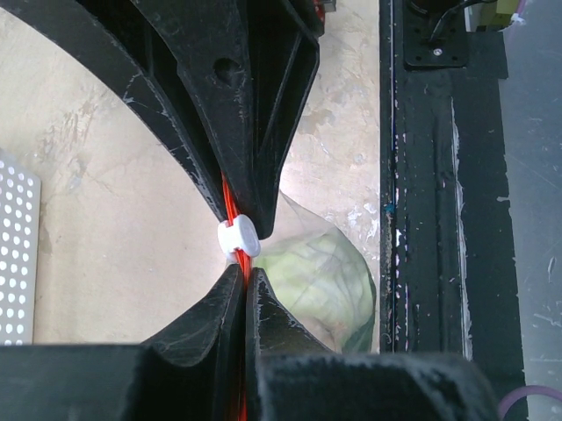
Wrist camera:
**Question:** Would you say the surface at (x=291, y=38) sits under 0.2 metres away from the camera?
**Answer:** yes

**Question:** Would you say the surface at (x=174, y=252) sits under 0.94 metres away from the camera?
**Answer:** yes

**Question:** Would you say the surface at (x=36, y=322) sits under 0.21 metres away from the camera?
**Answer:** no

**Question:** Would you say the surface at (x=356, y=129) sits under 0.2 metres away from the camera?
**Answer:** no

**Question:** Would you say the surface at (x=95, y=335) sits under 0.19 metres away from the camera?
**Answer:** no

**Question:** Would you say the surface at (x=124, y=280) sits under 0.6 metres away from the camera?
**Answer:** yes

